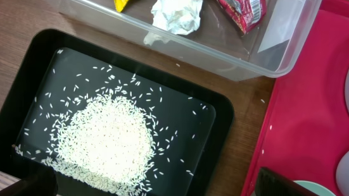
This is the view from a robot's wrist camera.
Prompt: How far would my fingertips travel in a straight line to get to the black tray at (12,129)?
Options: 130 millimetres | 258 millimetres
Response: 258 millimetres

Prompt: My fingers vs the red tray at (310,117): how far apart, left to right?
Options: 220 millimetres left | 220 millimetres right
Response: 220 millimetres right

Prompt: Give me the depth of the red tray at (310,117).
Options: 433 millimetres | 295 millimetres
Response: 295 millimetres

